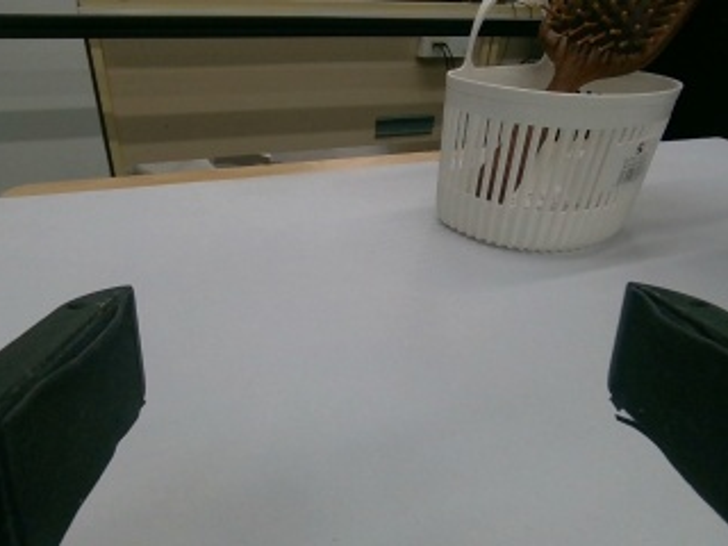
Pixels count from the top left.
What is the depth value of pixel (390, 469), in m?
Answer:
0.177 m
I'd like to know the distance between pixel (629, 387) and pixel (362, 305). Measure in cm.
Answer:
18.3 cm
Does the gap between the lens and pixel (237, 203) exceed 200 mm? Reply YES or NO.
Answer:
YES
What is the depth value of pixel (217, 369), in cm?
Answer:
21.5 cm
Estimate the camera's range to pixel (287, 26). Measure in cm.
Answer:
104.9 cm
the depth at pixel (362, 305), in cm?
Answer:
26.8 cm
